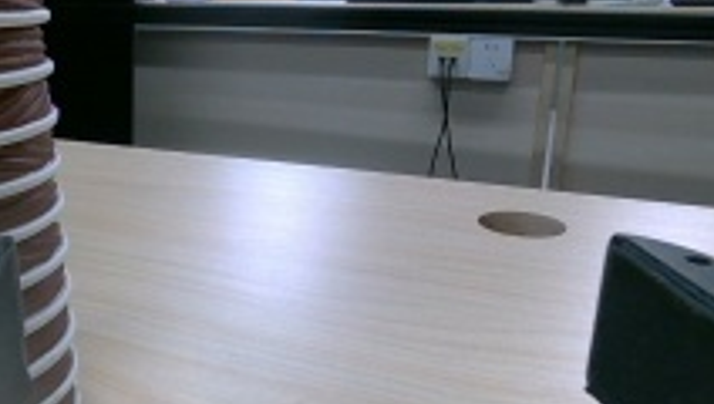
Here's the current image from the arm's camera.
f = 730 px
### How far off is pixel (183,82) from whoever took this picture?
1792 mm.

### depth from camera for pixel (432,287)
It's roughly 350 mm from the lens.

### which of pixel (92,341) and pixel (21,223) does the camera see from farther away
Looks like pixel (92,341).

